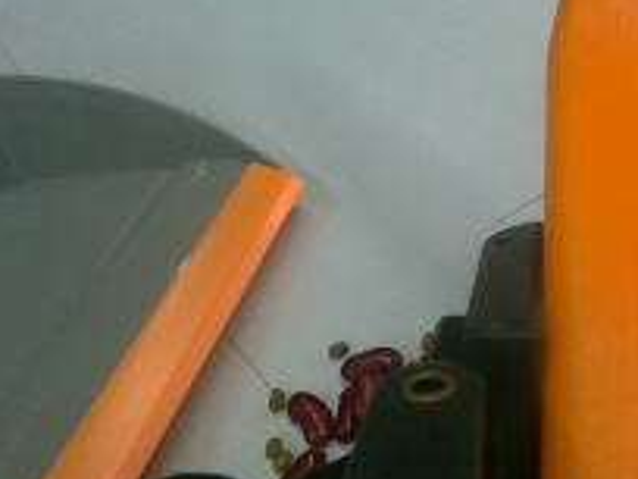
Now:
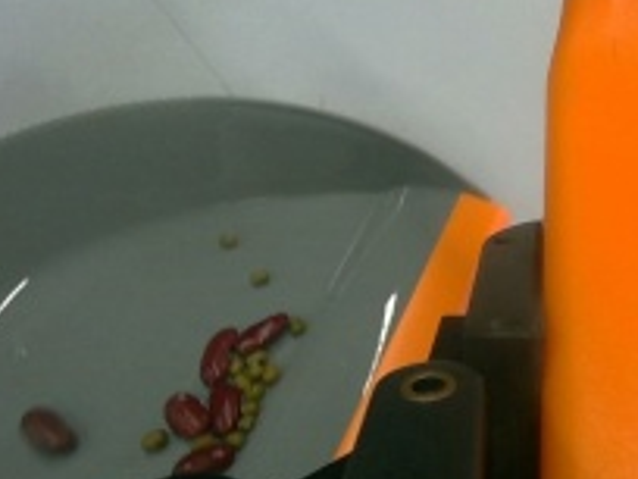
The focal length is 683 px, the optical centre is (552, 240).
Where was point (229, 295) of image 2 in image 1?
out of view
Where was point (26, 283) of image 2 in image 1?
out of view
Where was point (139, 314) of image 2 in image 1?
out of view
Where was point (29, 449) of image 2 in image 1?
out of view
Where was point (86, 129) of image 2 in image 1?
out of view
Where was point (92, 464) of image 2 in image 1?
out of view
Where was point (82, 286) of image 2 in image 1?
out of view
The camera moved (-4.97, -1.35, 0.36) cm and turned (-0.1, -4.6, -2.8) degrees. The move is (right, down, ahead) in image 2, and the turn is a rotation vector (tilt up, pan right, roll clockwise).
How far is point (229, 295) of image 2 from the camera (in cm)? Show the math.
In image 1: out of view, so can't triangulate
Depth by eye ~ 20.5 cm
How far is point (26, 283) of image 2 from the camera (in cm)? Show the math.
In image 1: out of view, so can't triangulate
Depth by eye ~ 20.8 cm
